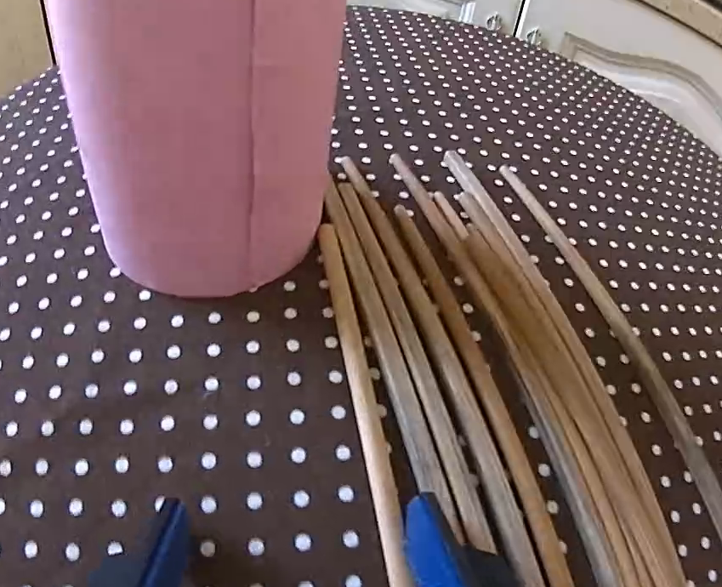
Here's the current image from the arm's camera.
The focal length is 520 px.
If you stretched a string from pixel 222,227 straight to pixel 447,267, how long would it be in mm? 79 millimeters
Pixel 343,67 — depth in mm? 276 millimeters
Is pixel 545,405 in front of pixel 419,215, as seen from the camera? Yes
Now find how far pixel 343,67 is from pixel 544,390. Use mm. 209 millimeters
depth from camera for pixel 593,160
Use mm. 255 millimeters
